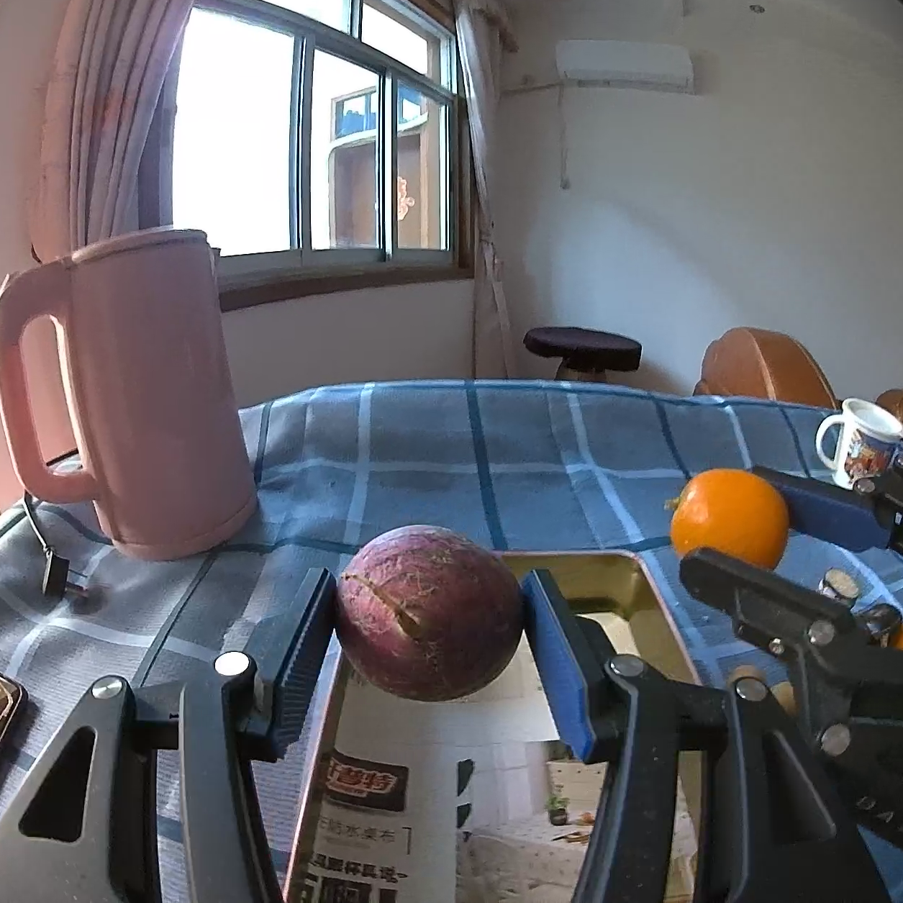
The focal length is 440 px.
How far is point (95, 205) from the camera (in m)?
0.564
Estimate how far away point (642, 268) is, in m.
2.107
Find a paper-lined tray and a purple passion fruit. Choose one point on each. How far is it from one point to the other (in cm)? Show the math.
Paper-lined tray: at (627, 569), depth ≈ 21.6 cm
Purple passion fruit: at (430, 612), depth ≈ 9.3 cm
Offset in the image plane ≈ 11.0 cm
Depth offset = 21.6 - 9.3 = 12.3 cm
Distance = √(offset in the image plane² + depth offset²) = √(11.0² + 12.3²) = 16.5 cm
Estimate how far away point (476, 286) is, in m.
2.373
